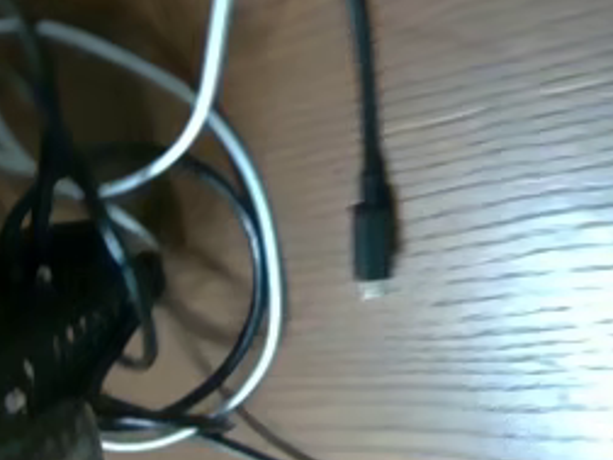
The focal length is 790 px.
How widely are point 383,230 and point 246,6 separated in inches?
2.85

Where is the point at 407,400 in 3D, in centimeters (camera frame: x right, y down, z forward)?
(3.2, 5.3, 24.7)

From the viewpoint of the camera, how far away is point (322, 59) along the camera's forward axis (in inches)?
8.33

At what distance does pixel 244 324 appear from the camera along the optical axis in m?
0.263

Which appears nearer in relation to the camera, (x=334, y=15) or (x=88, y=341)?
(x=334, y=15)

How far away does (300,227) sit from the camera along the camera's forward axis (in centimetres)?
23.8

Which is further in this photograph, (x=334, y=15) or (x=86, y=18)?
(x=86, y=18)

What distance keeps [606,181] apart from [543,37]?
39mm

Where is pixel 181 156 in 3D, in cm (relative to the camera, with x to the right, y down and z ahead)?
(-3.8, -2.3, 24.5)

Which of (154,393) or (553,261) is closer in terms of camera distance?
(553,261)

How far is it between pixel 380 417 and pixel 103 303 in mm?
93

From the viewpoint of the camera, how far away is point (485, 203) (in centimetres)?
20.6

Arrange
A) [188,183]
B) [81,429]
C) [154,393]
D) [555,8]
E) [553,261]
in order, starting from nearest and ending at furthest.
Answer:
1. [81,429]
2. [555,8]
3. [553,261]
4. [188,183]
5. [154,393]

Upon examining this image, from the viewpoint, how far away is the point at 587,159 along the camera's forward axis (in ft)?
0.618

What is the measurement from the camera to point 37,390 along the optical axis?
208 millimetres

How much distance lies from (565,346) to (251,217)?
100 mm

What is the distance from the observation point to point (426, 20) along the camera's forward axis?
0.193 metres

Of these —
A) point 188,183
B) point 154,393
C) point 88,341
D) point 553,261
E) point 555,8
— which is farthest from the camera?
point 154,393

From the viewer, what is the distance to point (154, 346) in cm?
28.3

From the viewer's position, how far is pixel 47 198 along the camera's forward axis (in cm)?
23.6

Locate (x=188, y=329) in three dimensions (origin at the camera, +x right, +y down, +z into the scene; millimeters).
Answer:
(-40, 34, 279)

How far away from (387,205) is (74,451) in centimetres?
14.0

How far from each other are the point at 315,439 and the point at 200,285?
65 mm
